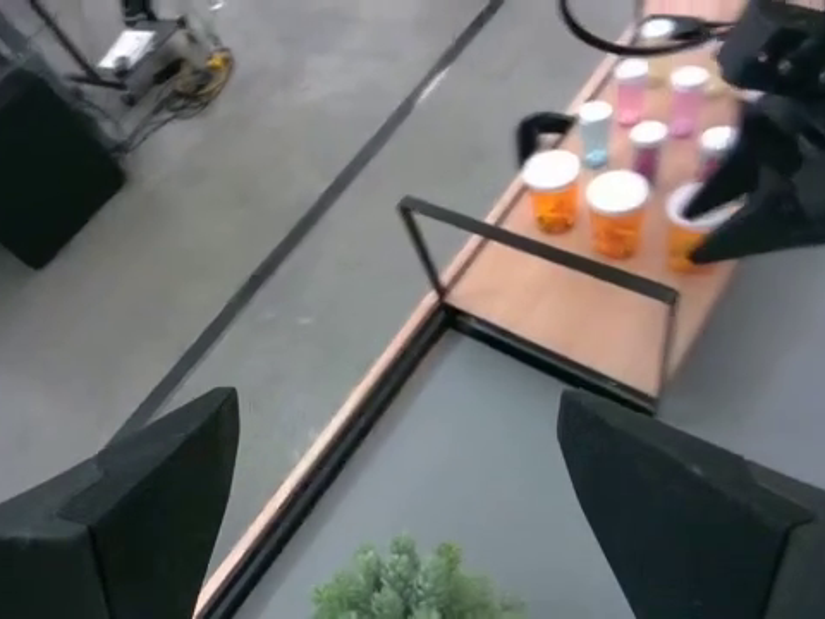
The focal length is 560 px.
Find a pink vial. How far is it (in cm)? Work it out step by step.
Position in the image: (629, 74)
Edge pixels: (630, 59), (630, 124)
Size in pixels = 124 - 59 = 65 px
Physical size ≈ 6.2 cm
Distance from the camera = focal length · physical size / size in pixels = 560 · 6.2 / 65 = 53.4 cm
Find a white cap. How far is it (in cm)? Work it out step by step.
Position in the image: (549, 172)
Edge pixels: (523, 170), (580, 170)
Size in pixels = 580 - 523 = 57 px
Physical size ≈ 4.7 cm
Distance from the camera = focal length · physical size / size in pixels = 560 · 4.7 / 57 = 46.2 cm
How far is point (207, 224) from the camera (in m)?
2.208
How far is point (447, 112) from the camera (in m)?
2.079
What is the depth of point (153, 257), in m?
2.205
